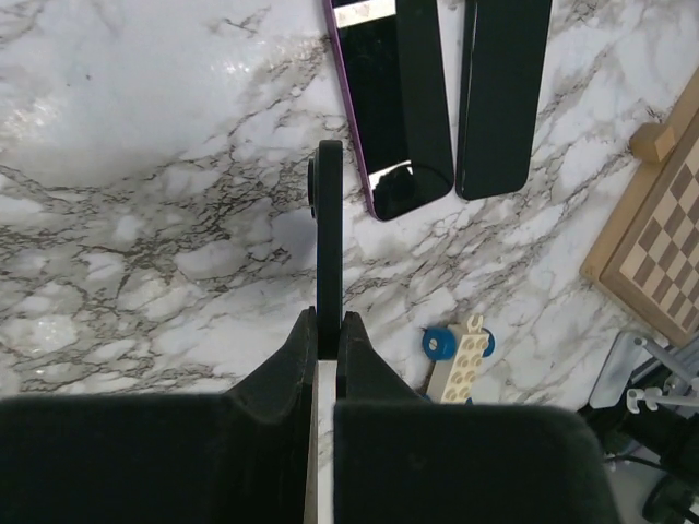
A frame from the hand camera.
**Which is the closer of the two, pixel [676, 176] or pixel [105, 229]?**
pixel [105, 229]

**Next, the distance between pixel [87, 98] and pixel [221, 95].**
2.4 inches

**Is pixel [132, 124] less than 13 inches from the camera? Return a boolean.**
true

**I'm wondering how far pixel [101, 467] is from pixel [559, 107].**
15.7 inches

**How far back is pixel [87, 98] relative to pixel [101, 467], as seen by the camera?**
6.6 inches

